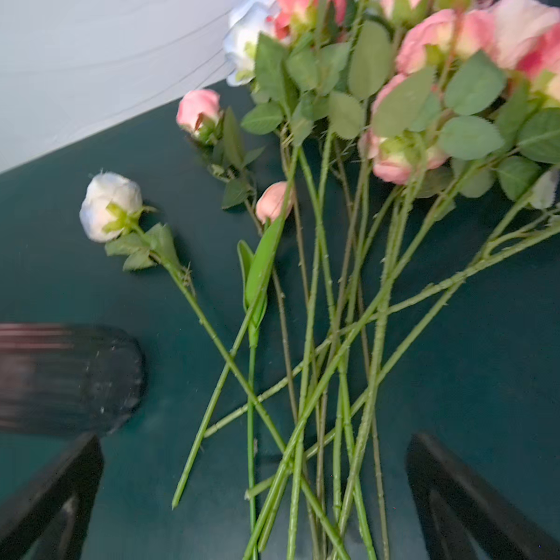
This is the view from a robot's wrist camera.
Q1. Is the gripper more to the left than the rose at x=109, y=187 is? (yes/no)
A1. No

Q2. What's the distance to the rose at x=109, y=187 from the camera position (centimeters)? Number only.
A2. 37

